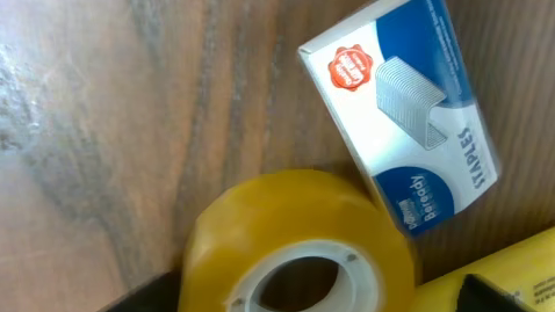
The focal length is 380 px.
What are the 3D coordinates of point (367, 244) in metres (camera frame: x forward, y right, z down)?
(0.082, 0.020, 0.020)

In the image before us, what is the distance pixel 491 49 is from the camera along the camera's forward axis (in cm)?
9.2

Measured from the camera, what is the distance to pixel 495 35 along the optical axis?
91mm

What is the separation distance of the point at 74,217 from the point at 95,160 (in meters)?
0.014

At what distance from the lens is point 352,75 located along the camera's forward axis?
74 mm

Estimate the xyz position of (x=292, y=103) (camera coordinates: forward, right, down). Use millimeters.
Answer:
(88, 4, -12)

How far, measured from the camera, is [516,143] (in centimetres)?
10.3

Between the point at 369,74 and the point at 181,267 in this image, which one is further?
the point at 181,267

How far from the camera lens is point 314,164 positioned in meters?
0.094

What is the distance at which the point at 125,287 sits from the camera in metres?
0.096

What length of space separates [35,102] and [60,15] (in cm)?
1.8

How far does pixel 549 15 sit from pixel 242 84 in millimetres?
83

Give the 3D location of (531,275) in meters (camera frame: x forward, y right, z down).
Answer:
(0.103, 0.075, 0.035)

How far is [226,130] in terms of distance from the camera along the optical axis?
0.088m

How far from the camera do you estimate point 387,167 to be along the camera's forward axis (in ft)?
0.268

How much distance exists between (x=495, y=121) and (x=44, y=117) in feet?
0.357

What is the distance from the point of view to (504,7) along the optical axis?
0.294 feet

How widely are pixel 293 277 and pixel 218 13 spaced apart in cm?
7.0
